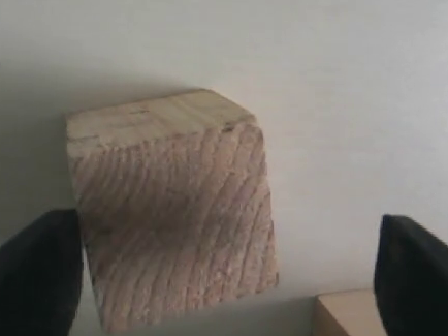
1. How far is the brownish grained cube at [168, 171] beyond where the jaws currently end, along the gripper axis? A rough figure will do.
0.01 m
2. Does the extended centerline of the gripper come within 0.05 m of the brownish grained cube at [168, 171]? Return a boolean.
true
